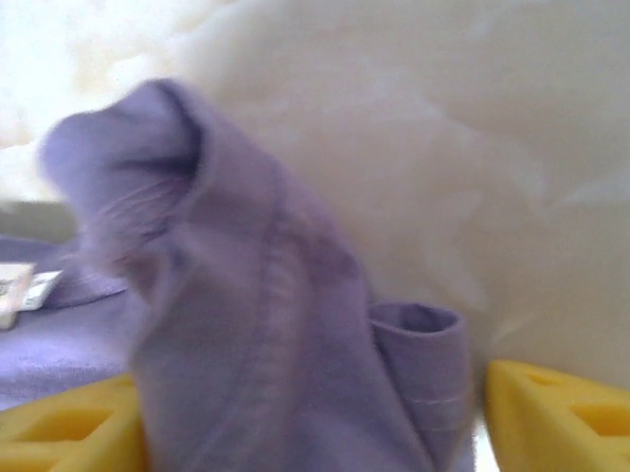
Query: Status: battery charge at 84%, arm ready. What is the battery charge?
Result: 84%
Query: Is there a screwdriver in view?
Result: No, there isn't.
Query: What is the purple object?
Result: A piece of clothing
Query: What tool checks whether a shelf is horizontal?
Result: A spirit level
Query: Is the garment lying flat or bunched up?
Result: It is bunched up.
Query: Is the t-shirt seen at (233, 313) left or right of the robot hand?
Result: left
